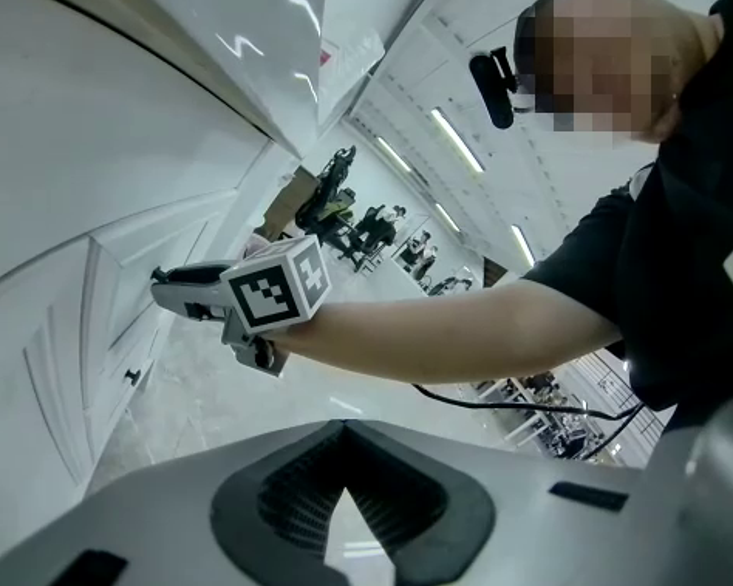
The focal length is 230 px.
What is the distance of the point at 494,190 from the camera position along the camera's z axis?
4205 mm

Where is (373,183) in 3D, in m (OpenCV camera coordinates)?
(0.197, -2.656, 5.432)

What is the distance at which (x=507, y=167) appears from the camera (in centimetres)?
325.3

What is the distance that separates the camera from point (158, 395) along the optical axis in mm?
518

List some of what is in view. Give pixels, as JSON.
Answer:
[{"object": "door", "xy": [62, 376]}, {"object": "small knob", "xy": [130, 374]}]

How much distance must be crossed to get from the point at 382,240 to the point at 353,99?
3.576 m

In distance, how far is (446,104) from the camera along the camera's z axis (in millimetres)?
3006

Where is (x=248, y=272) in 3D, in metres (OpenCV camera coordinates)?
(-0.098, -0.018, 0.180)

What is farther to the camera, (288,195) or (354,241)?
(354,241)

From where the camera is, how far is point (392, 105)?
400.1cm

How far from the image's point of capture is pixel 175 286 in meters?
0.207

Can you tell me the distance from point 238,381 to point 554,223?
4296 mm

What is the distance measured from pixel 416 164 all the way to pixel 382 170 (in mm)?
825

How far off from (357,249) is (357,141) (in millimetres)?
3137

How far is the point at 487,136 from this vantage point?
298.3 cm

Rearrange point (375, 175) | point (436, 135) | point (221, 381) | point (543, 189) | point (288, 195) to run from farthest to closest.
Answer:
point (375, 175), point (436, 135), point (543, 189), point (288, 195), point (221, 381)

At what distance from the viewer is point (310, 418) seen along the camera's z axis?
0.945m

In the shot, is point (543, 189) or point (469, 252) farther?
point (469, 252)
